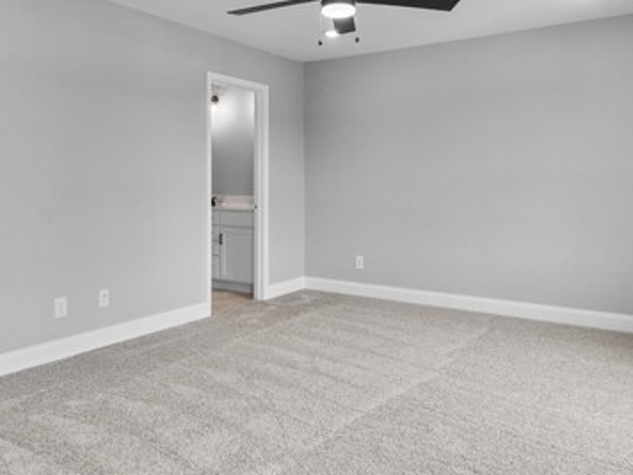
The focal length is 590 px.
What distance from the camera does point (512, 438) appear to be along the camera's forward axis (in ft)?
9.00

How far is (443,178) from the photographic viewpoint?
17.6 ft

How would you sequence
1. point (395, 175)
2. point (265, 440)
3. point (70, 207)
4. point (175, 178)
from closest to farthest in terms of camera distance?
point (265, 440)
point (70, 207)
point (175, 178)
point (395, 175)

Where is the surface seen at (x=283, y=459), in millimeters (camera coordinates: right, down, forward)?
(-139, 920, 2515)

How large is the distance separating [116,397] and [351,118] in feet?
12.0

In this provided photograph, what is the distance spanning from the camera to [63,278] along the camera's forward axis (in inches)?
151

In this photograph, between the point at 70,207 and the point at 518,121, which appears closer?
the point at 70,207

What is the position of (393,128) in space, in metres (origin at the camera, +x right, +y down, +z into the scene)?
(0.74, -1.06, 5.60)

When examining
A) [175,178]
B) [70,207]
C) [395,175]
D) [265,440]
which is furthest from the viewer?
[395,175]

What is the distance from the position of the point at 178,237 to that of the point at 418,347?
204 cm

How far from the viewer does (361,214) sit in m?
5.87

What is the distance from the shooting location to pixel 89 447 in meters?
2.59

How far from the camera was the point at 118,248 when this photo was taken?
4194 mm

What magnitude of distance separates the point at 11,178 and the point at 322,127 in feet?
10.8

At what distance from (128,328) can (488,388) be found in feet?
8.28

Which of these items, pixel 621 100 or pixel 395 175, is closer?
pixel 621 100

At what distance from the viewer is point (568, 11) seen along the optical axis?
4323mm

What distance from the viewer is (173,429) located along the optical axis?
9.12 ft

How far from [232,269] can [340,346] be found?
7.34 feet

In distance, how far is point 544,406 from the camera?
123 inches

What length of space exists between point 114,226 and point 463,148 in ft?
9.98

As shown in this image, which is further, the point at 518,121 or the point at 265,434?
the point at 518,121

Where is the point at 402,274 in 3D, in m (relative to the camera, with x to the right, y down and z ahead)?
(0.82, 0.35, 5.68)
